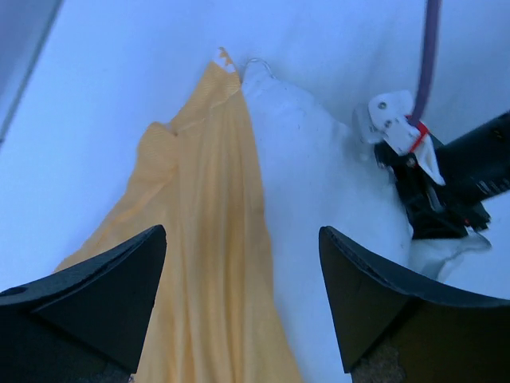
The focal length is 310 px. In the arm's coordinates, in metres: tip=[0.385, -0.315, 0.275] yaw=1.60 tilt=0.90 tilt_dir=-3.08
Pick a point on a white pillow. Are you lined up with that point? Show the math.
White pillow: at (308, 183)
Where the gripper would land if it went straight down: (260, 212)
Error right in the image ≈ 0.049 m
Error up in the image ≈ 0.032 m
Image right, in the arm's axes = (cos(yaw), sin(yaw)) = (cos(1.60), sin(1.60)) = (-0.029, 1.000)
Image up, in the arm's axes = (-sin(yaw), cos(yaw)) = (-1.000, -0.029)
Move = error right × image right + error up × image up = 0.049 × (-0.029, 1.000) + 0.032 × (-1.000, -0.029) = (-0.033, 0.048) m
New position = tip + move = (0.385, -0.315) + (-0.033, 0.048) = (0.352, -0.267) m
Distance to move = √((-0.033)² + 0.048²) = 0.058 m
Lined up (within 0.02 m)? 0.058 ≥ 0.02, so no
